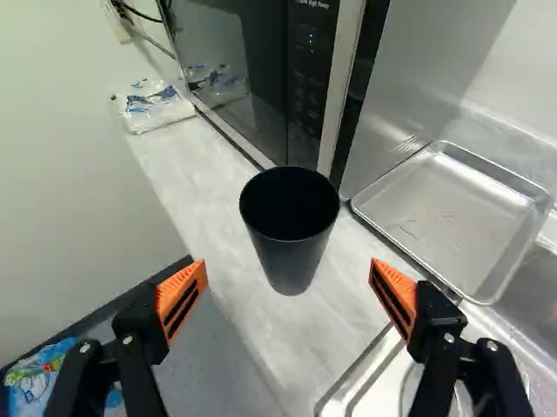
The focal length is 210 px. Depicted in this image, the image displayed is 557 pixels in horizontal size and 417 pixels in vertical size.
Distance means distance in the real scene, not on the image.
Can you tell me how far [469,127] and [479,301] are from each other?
1.257ft

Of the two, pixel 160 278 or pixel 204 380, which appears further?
pixel 160 278

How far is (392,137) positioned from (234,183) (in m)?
0.310

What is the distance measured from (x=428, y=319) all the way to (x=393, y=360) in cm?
20.0

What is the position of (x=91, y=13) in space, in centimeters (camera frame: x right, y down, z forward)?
(-43.7, -46.1, 43.1)

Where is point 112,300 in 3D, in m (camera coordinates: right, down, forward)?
(-0.923, 0.430, 1.085)

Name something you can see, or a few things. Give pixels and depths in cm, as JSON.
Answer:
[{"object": "glossy black microwave door", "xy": [231, 82], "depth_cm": 34.3}, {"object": "metal tray", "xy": [453, 216], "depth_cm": 38.5}, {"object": "dark cup", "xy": [290, 251], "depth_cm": 17.6}, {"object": "counter", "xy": [210, 182], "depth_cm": 46.1}]

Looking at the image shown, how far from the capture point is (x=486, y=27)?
270mm

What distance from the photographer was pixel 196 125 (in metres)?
0.593

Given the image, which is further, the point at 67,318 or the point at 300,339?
the point at 67,318

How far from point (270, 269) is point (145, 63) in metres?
0.685

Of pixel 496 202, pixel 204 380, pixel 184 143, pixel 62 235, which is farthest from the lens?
pixel 204 380

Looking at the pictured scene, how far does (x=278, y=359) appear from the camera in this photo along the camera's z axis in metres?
0.259

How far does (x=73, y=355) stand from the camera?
95 mm

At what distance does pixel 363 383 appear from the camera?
0.243m

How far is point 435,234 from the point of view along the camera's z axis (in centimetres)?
36.4

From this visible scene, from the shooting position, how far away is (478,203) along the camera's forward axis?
40.2cm

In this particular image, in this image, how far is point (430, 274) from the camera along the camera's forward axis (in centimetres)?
31.9
